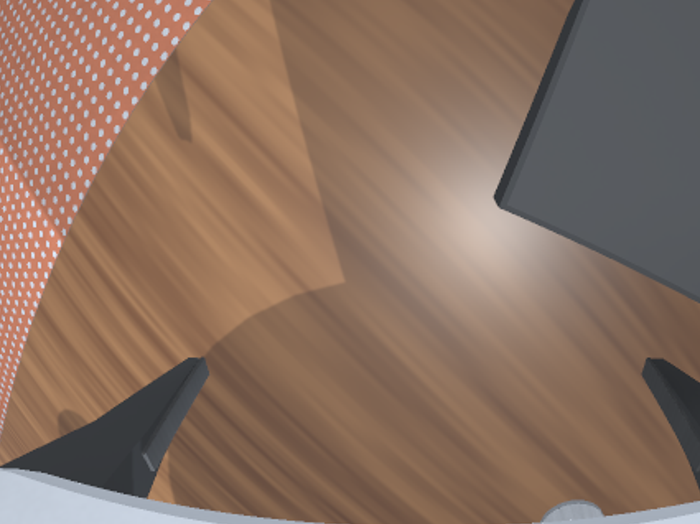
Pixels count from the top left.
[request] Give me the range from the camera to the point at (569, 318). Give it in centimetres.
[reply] roughly 9.0cm
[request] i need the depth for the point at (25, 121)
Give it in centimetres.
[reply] roughly 107.5cm
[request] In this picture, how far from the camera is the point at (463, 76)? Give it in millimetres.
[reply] roughly 88mm
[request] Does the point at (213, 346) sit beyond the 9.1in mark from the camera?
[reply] no
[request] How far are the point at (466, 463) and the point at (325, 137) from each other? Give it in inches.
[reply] roughly 3.3in
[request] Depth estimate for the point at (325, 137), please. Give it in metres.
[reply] roughly 0.098m
